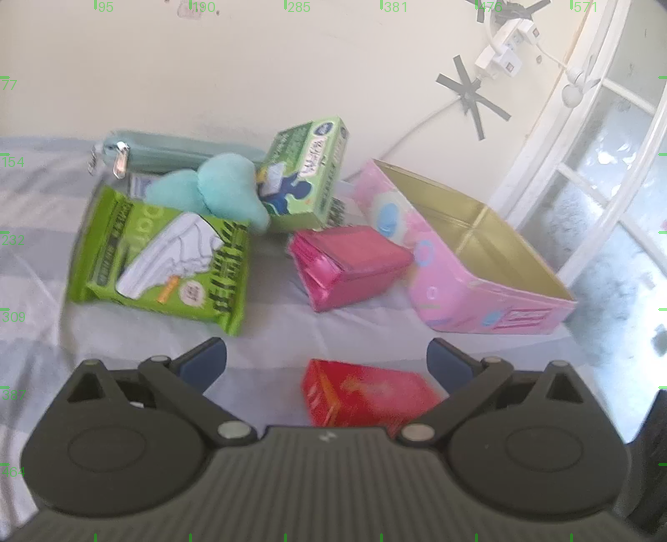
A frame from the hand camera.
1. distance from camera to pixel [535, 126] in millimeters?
Around 598 mm.
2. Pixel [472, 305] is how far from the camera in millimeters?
Depth: 264 mm.
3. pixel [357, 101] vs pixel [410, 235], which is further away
Probably pixel [357, 101].
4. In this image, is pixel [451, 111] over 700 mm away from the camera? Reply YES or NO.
NO
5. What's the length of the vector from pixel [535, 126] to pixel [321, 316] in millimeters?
My estimate is 752 mm.
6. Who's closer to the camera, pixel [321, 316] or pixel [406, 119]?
Looks like pixel [321, 316].
